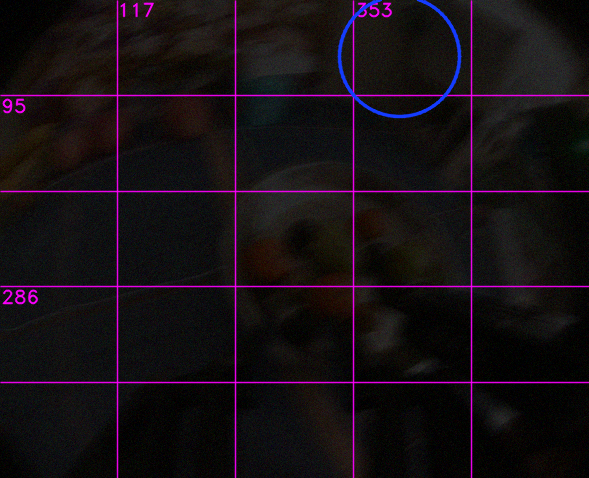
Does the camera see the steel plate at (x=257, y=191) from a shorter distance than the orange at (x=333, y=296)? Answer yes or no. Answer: no
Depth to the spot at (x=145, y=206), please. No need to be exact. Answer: approx. 197 mm
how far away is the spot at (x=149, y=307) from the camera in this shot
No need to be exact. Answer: approx. 154 mm
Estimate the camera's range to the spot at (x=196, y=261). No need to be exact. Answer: approx. 184 mm
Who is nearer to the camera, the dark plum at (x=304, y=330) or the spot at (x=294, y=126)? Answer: the dark plum at (x=304, y=330)
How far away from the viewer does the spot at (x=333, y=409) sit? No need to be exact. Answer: approx. 147 mm
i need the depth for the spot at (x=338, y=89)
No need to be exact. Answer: approx. 451 mm
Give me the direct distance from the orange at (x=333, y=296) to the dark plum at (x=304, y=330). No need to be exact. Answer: approx. 33 mm
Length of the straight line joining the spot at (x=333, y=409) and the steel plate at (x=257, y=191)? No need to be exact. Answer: approx. 200 mm
